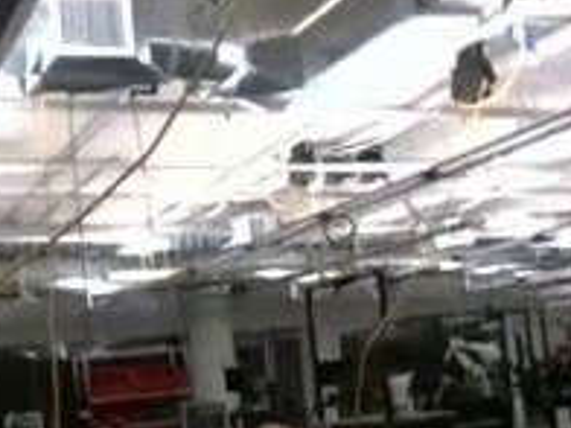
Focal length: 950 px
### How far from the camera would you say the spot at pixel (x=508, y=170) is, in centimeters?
609.9 centimeters

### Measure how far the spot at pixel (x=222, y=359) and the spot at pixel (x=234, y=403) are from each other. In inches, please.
10.8 inches

